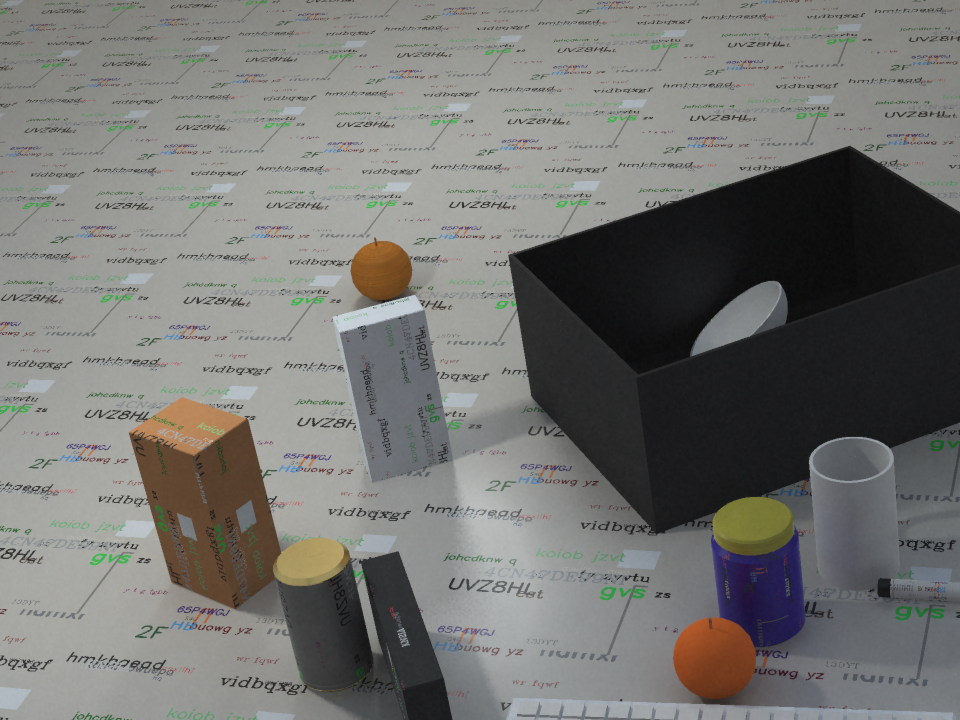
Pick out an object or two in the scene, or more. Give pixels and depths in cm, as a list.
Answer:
- mug (855, 512): 164.4 cm
- jar (759, 569): 159.1 cm

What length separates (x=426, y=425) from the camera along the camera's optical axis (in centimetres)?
194.2

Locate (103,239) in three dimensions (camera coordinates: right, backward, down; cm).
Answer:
(-50.1, -257.8, -16.0)

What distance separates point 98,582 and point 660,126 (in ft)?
3.610

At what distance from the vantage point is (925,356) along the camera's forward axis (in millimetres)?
1836

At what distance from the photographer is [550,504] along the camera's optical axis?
1873 mm

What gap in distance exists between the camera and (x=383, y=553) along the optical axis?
1.845m

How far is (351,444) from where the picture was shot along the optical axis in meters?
2.026

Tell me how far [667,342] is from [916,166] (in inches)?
19.93

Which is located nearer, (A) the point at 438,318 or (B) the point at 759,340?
(B) the point at 759,340

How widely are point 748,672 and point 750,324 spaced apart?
1.907ft

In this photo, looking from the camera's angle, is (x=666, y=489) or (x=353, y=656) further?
(x=666, y=489)

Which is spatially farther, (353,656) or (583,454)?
(583,454)

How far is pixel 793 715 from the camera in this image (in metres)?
1.533

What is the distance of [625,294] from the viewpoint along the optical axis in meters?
2.040

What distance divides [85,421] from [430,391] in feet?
1.491

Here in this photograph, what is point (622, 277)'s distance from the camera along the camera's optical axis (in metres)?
2.029

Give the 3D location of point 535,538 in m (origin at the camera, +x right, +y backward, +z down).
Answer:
(0.052, -1.828, 0.168)
